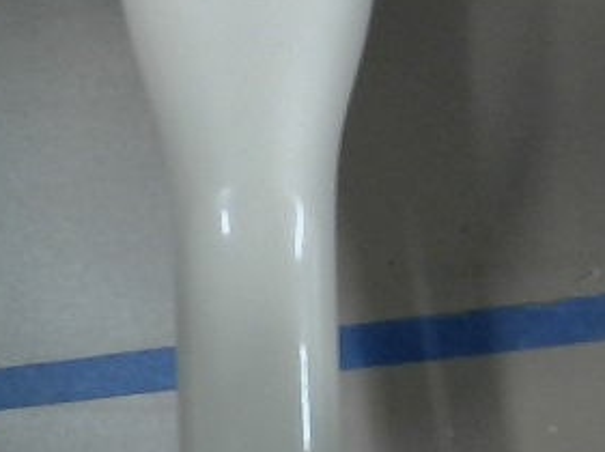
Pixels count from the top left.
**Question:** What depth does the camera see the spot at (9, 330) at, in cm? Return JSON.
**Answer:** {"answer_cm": 20.8}

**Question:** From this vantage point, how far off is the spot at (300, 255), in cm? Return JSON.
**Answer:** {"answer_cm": 13.2}

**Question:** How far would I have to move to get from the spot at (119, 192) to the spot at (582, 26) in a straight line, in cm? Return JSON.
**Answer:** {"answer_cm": 9.2}

